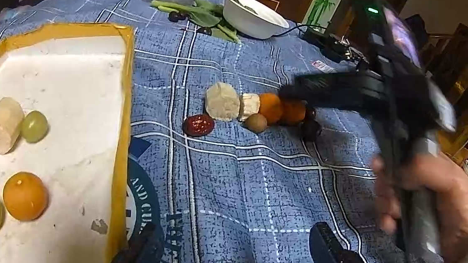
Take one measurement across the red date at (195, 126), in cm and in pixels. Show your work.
Real size ≈ 3.0 cm
Edges: (183, 128), (214, 123)
Apparent size = √((214 − 183)² + (128 − 123)²) = 31 px
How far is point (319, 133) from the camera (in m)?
0.29
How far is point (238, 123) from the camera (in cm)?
26.9
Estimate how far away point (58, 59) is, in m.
0.24
